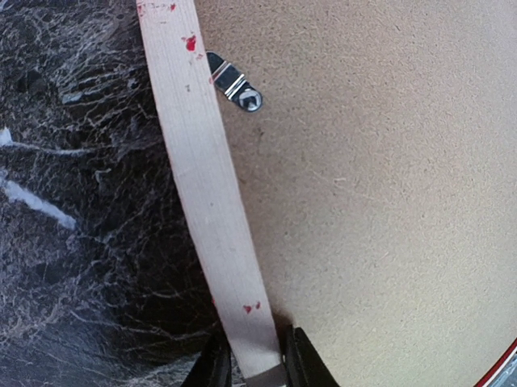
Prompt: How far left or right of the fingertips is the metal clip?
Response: 0.9 cm left

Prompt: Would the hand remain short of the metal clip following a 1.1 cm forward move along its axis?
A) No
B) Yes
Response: B

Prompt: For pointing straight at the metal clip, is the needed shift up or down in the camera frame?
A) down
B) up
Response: B

